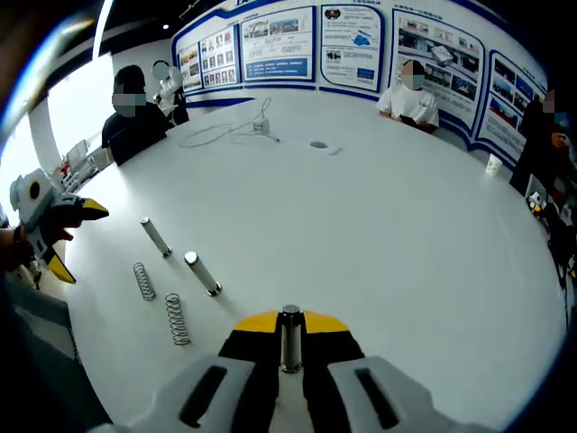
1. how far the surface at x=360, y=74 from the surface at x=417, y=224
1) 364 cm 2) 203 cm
2) 203 cm
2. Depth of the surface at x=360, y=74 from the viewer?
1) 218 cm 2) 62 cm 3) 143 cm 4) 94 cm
3) 143 cm
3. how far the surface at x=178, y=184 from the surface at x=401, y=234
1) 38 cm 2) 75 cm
1) 38 cm
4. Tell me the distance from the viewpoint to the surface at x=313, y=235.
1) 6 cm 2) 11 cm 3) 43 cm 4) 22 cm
4) 22 cm
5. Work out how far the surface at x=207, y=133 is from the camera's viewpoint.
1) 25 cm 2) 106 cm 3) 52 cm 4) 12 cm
3) 52 cm
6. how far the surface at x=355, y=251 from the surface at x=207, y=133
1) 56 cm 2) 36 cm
1) 56 cm
